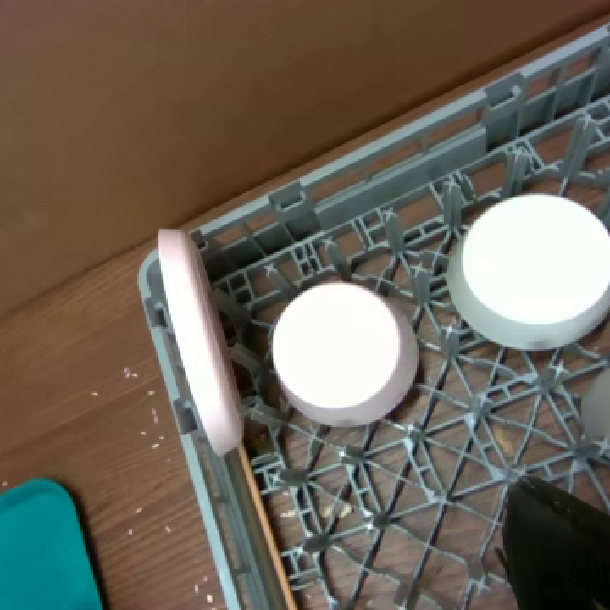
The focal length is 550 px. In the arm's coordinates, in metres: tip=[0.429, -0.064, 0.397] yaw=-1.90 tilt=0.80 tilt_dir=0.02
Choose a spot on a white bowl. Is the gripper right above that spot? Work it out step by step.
White bowl: pixel (529, 277)
Where the gripper would land: (398, 485)
Gap right in the picture ≈ 0.105 m
Gap up in the picture ≈ 0.139 m
Picture right, in the arm's axes = (cos(yaw), sin(yaw)) = (cos(-1.90), sin(-1.90)) = (-0.323, -0.946)
Picture up, in the arm's axes = (-sin(yaw), cos(yaw)) = (0.946, -0.323)
Move = gap right * picture right + gap up * picture up = 0.105 * (-0.323, -0.946) + 0.139 * (0.946, -0.323) = (0.098, -0.144) m
Goal = tip + move = (0.429, -0.064) + (0.098, -0.144) = (0.527, -0.208) m
Distance to move = sqrt(0.098^2 + (-0.144)^2) = 0.174 m
Lined up (within 0.02 m)? 0.174 >= 0.02, so no
